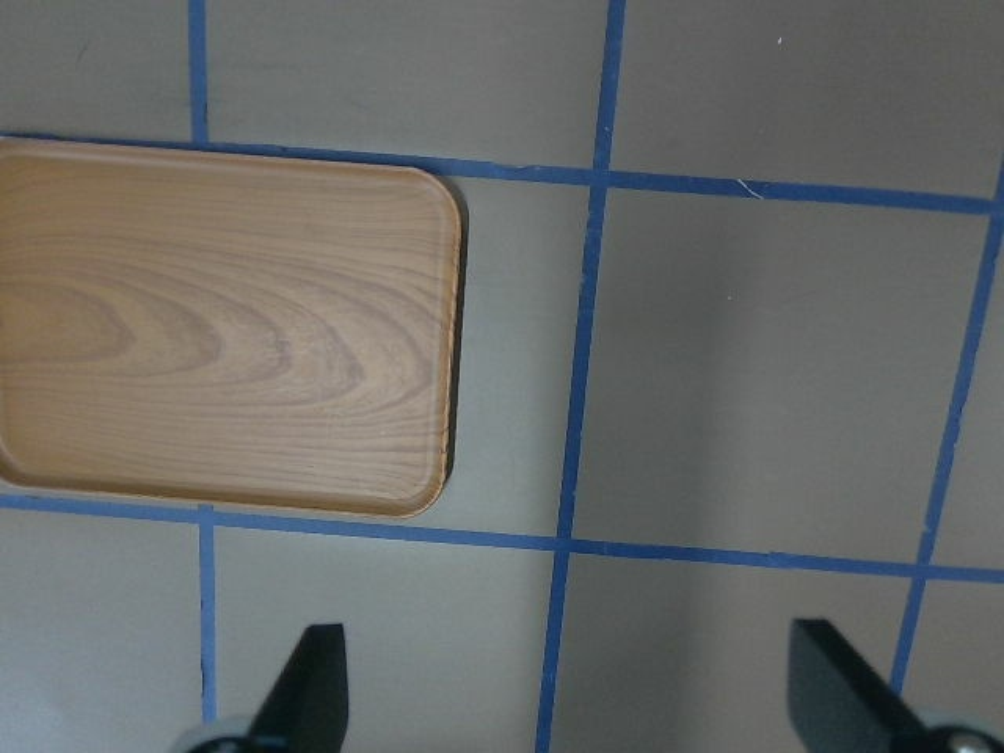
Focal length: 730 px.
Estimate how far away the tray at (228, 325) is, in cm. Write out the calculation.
Actual span ≈ 22.7 cm
Edges: (209, 501), (236, 156)
Apparent span = sqrt((236 - 209)^2 + (501 - 156)^2) = 346 px
Distance from the camera = focal length * actual span / apparent span = 730 * 22.7 / 346 = 47.9 cm
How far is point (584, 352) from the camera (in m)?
0.465
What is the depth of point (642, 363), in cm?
46.6
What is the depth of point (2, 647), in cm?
52.2
